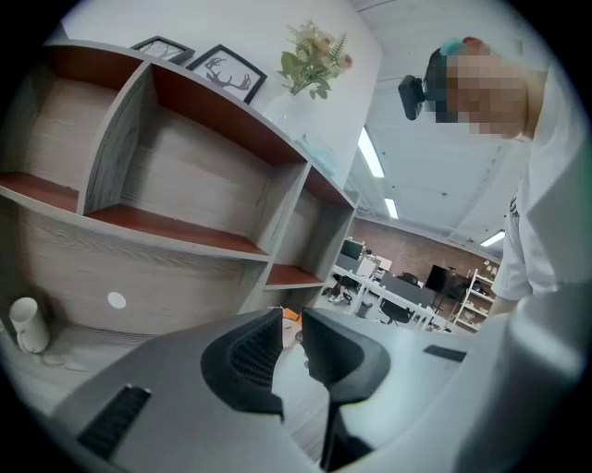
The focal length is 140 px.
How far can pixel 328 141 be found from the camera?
465 millimetres

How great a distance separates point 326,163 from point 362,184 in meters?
3.664

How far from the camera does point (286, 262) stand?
1.650ft

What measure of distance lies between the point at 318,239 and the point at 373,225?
4870mm

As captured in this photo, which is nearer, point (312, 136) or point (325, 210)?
point (312, 136)

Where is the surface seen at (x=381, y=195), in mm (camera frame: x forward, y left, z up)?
(3389, -2320, 1151)

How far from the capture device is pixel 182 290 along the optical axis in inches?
11.30

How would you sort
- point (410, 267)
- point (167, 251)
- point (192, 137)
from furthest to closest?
1. point (410, 267)
2. point (167, 251)
3. point (192, 137)

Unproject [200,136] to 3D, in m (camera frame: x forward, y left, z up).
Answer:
(0.218, 0.200, 0.211)

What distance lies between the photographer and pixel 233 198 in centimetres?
31.1

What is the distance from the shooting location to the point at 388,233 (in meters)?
4.235

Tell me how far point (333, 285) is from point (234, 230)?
3.338 meters

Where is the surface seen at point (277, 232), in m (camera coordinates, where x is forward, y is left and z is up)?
(0.278, 0.037, 0.010)

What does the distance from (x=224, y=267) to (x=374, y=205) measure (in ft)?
15.897

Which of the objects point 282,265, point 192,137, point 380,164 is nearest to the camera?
point 192,137

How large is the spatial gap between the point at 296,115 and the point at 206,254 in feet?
1.538

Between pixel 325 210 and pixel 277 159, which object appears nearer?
pixel 277 159

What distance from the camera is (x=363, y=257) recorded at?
2.455m

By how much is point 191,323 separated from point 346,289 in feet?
11.140

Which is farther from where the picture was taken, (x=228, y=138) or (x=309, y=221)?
(x=309, y=221)

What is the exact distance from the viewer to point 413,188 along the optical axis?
248.4 centimetres

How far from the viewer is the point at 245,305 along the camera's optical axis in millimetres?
306

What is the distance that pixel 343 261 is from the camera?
2.551 m
